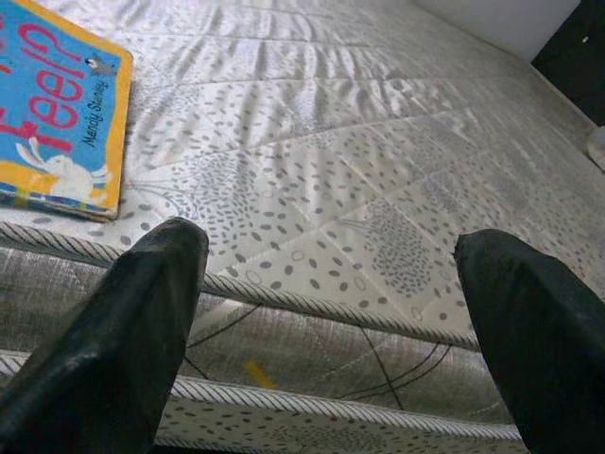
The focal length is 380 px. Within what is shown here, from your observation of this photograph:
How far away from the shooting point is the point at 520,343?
0.075 metres

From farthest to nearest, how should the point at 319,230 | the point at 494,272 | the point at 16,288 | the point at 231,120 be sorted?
the point at 231,120 → the point at 319,230 → the point at 16,288 → the point at 494,272

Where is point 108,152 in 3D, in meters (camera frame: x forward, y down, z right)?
(0.269, -0.049, -0.135)

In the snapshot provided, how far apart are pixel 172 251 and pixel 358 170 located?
333 millimetres

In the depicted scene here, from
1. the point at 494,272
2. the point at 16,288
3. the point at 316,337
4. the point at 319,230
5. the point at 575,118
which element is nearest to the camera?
the point at 494,272

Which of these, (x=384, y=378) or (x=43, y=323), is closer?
(x=43, y=323)

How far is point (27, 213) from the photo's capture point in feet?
0.713

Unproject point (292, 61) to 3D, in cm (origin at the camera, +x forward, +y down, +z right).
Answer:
(52.0, -21.8, -1.2)

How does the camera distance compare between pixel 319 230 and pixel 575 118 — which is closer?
pixel 319 230

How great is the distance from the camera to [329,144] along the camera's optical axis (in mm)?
407

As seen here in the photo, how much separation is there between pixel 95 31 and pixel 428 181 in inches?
14.94

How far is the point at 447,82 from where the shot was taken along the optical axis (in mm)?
790

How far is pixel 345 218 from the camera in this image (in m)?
0.332

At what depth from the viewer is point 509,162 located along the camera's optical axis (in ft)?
2.013

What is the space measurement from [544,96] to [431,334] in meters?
1.201

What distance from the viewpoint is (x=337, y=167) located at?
0.383 m

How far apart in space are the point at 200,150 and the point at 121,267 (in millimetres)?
257

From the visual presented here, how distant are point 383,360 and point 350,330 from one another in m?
0.034

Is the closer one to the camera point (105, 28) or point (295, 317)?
point (295, 317)

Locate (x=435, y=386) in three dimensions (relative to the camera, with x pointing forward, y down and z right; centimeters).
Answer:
(28.2, 11.9, 9.8)

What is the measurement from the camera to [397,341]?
0.269 meters

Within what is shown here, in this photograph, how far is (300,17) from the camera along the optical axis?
671 millimetres

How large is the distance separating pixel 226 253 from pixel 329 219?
0.332ft
